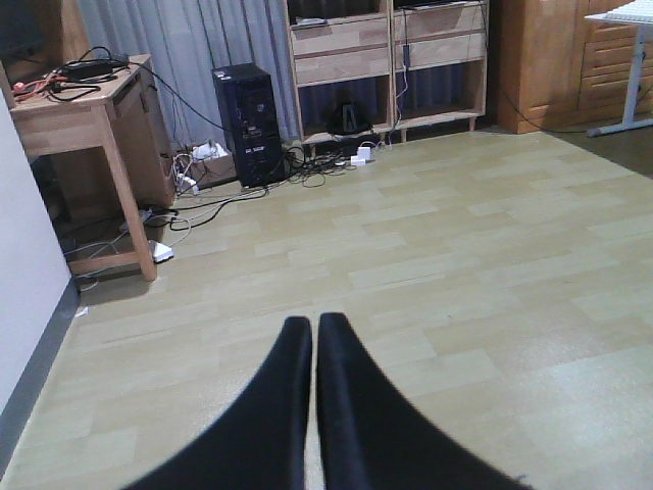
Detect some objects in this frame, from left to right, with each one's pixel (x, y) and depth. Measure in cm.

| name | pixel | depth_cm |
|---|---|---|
| wooden desk | [44, 127] | 171.6 |
| white power adapter | [160, 252] | 215.2 |
| blue curtain | [185, 40] | 310.9 |
| black computer tower | [248, 113] | 263.2 |
| wooden shelf unit | [358, 57] | 291.7 |
| white power adapter | [364, 152] | 294.9 |
| brown wooden cabinet | [557, 67] | 296.2 |

